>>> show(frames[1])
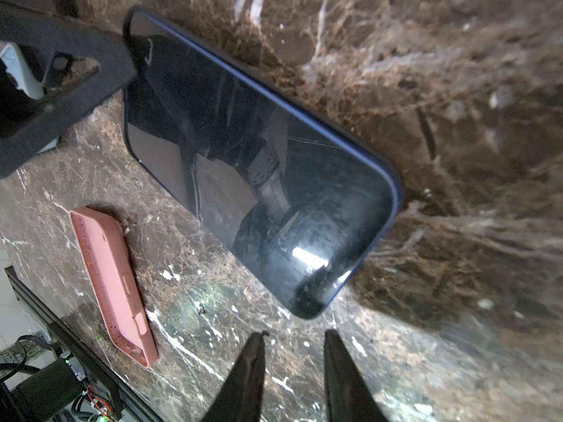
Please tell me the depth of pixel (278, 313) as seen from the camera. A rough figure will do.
134 millimeters
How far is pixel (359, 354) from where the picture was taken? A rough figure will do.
112 millimeters
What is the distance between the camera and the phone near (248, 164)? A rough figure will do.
97 millimeters
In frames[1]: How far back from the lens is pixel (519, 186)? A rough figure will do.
65 millimeters
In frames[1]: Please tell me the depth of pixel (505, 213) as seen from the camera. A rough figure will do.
69 millimeters
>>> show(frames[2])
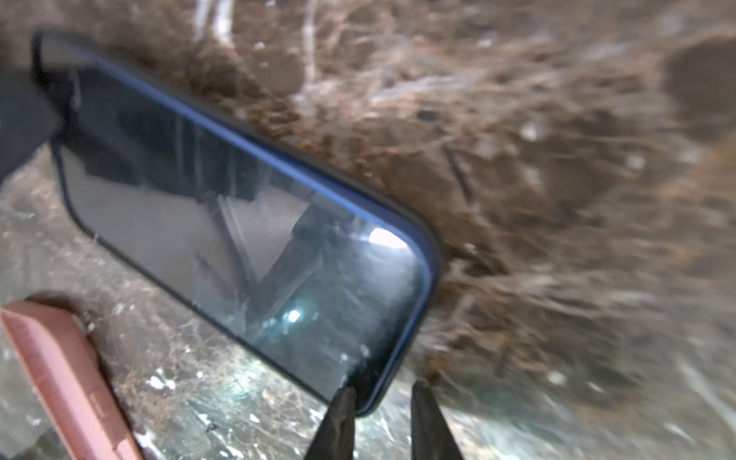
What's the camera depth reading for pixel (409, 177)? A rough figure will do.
78 millimeters
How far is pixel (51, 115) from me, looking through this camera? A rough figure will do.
103 millimeters
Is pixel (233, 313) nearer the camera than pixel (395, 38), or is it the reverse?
pixel (395, 38)
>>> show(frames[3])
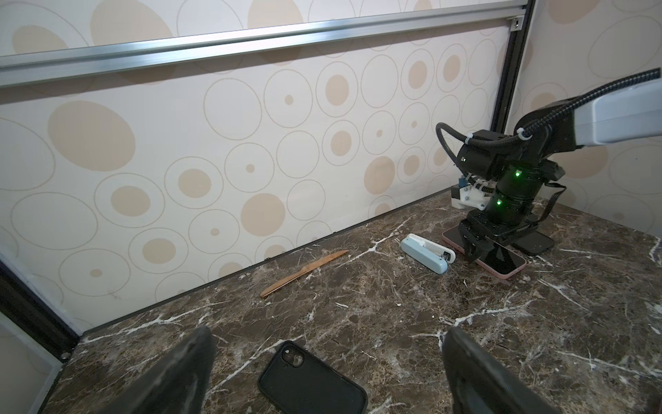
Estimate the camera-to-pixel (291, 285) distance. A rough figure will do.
489 millimeters
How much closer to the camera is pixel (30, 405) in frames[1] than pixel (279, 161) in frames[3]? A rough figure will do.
193 millimeters
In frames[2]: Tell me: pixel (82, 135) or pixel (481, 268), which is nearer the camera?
pixel (481, 268)
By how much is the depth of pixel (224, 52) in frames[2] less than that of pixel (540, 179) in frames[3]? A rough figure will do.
250 millimeters
